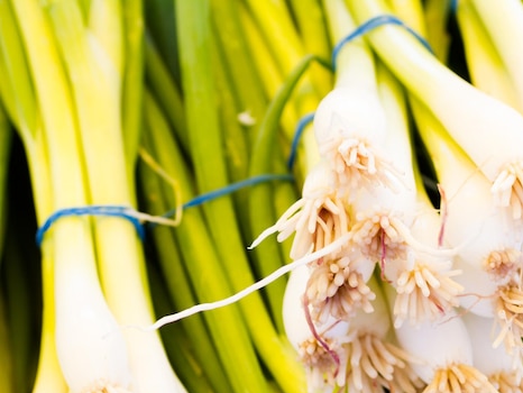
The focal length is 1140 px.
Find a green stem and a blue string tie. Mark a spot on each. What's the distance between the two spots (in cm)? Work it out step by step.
Green stem: pixel (227, 317), depth ≈ 40.6 cm
Blue string tie: pixel (230, 190), depth ≈ 42.9 cm
Offset in the image plane ≈ 4.6 cm
Depth offset = 42.9 - 40.6 = 2.3 cm
Total distance = √(offset in the image plane² + depth offset²) = √(4.6² + 2.3²) = 5.1 cm
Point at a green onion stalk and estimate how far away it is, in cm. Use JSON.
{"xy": [254, 319], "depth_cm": 40.8}
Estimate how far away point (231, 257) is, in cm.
42.1
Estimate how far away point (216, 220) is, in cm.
42.8
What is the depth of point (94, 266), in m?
0.393
